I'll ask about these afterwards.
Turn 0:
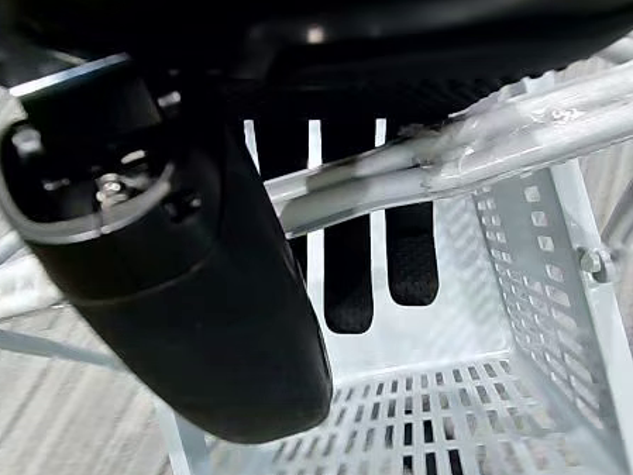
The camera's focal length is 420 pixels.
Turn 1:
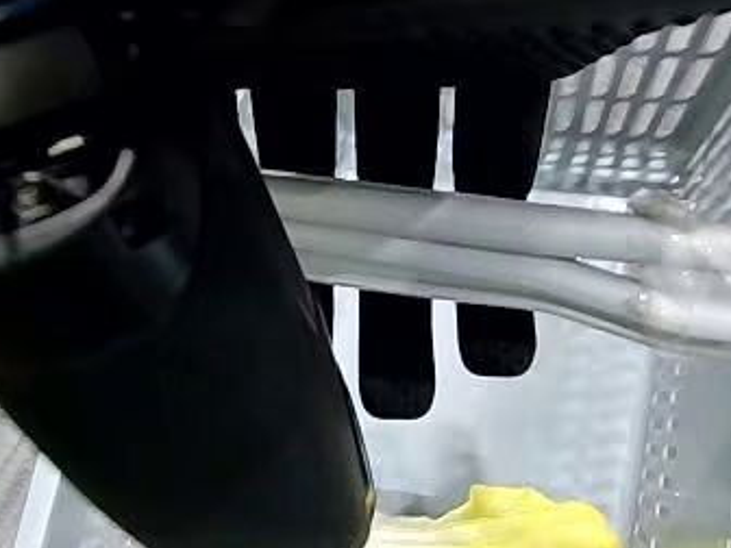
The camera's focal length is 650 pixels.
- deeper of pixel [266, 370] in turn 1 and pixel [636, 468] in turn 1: pixel [636, 468] in turn 1
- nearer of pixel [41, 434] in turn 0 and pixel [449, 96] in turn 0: pixel [449, 96] in turn 0
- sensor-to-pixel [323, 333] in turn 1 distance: 3 in
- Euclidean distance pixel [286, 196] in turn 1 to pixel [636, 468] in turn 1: 13 in
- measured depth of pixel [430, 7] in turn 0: 2 in
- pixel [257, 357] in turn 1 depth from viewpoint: 3 in
